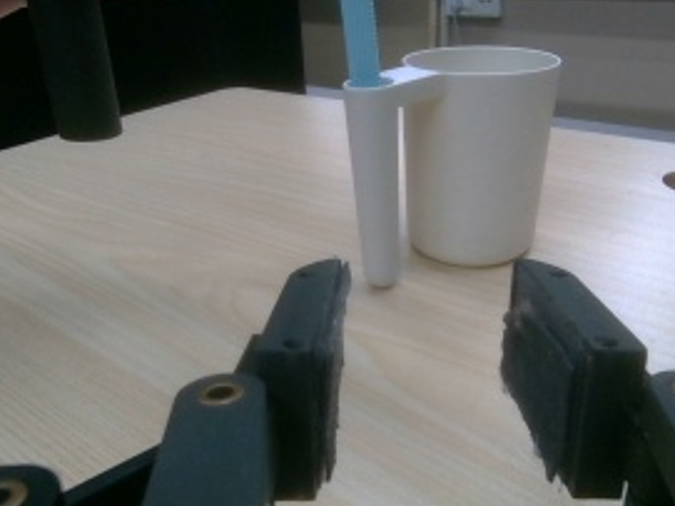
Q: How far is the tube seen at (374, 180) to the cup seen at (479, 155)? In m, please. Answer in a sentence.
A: A string stretched from the tube seen at (374, 180) to the cup seen at (479, 155) would measure 0.051 m.
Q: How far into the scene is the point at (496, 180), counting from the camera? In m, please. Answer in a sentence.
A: The range from the camera to the point at (496, 180) is 0.252 m.
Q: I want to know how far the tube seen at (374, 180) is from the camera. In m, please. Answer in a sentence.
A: The distance between the camera and the tube seen at (374, 180) comes out to 0.236 m.
